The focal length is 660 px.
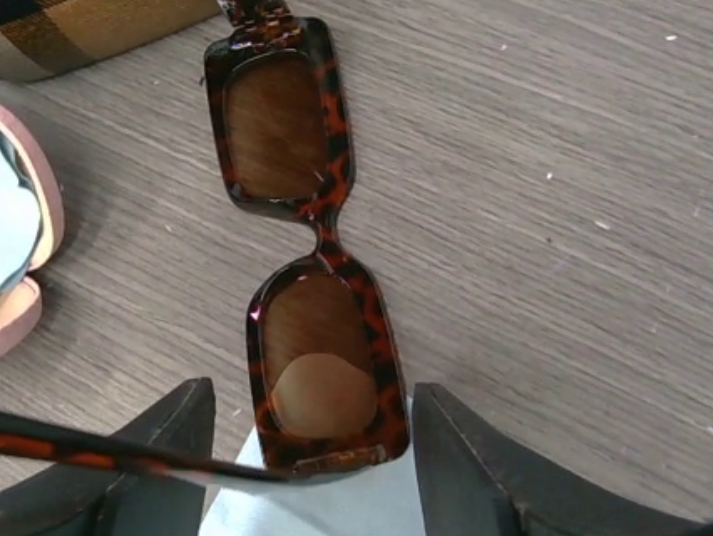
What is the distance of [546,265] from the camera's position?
0.651ft

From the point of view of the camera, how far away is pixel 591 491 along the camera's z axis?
0.084 m

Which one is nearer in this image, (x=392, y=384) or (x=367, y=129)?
(x=392, y=384)

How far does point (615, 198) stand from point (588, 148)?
0.058 feet

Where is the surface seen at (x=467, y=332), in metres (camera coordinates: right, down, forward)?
(0.033, 0.019, 0.196)

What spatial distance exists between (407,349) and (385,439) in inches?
1.10

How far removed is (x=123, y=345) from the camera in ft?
0.685

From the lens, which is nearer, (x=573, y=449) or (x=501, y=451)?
(x=501, y=451)

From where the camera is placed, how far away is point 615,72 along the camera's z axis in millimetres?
212

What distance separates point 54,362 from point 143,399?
0.035 meters

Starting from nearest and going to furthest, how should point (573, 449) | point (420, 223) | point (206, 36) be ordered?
point (573, 449)
point (420, 223)
point (206, 36)

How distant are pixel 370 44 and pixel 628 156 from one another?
0.090 metres

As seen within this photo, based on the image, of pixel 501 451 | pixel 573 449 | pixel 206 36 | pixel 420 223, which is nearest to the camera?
pixel 501 451

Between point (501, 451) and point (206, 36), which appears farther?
point (206, 36)

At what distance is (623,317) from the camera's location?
0.629 feet

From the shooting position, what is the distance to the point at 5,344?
0.599ft

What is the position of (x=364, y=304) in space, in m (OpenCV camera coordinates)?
(0.002, 0.011, 0.201)

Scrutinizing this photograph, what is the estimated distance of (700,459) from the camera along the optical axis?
0.179m

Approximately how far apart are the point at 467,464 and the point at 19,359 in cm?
17.5

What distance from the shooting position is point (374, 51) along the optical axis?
8.85 inches

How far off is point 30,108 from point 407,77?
5.37 inches

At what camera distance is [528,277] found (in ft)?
0.650

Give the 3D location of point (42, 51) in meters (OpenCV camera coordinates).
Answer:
(-0.104, -0.071, 0.216)
